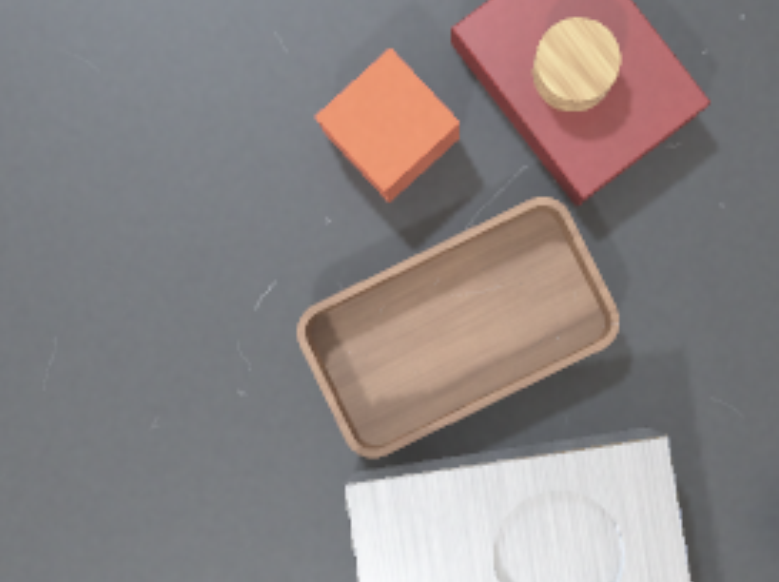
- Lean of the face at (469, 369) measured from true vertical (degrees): 90
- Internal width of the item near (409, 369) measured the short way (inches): 1.7
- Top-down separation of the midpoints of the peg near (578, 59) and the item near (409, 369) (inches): 3.2
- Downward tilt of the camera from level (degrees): 86
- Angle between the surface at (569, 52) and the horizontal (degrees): 0
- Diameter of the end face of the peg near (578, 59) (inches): 0.9
